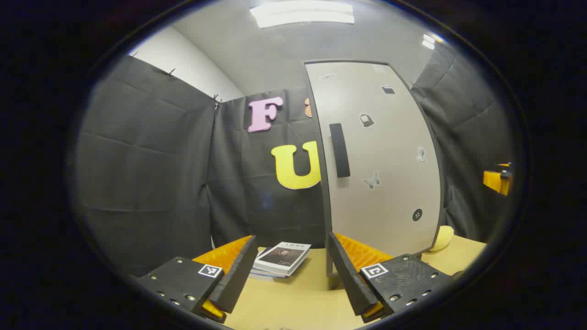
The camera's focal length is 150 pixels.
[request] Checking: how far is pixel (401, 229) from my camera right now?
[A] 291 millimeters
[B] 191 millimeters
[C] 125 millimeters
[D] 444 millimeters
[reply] A
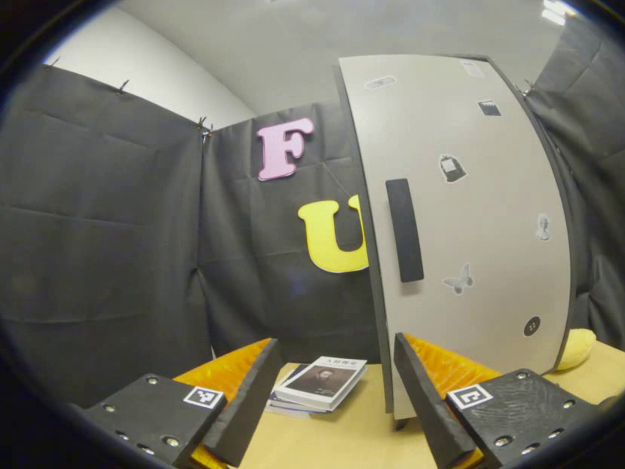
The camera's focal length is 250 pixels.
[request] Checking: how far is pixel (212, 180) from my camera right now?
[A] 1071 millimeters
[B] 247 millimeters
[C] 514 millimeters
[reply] A
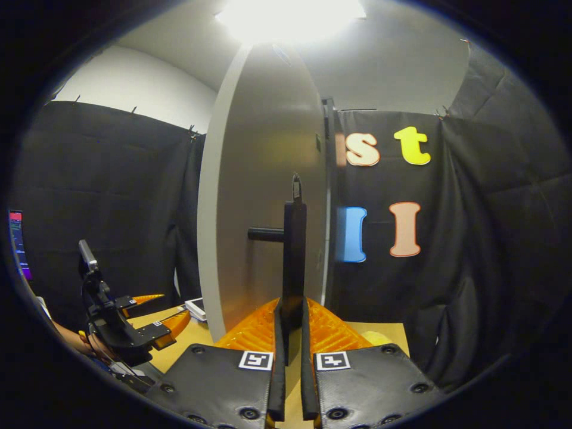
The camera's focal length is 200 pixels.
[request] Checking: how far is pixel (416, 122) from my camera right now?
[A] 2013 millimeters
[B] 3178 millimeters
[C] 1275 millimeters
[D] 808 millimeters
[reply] D
